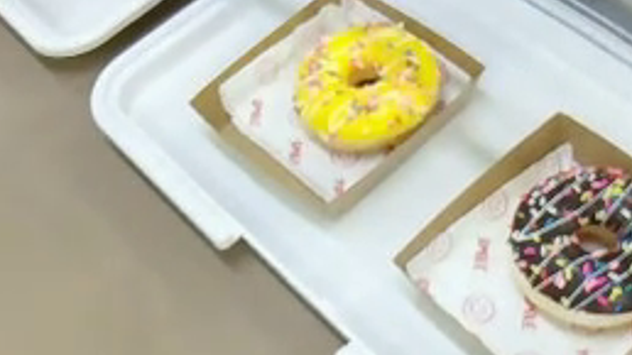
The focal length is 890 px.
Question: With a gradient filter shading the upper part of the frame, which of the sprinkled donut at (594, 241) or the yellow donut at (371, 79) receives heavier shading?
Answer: the yellow donut

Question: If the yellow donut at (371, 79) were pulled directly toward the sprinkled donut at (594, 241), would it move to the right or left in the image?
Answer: right

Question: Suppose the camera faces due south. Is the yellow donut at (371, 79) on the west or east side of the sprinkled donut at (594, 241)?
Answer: east

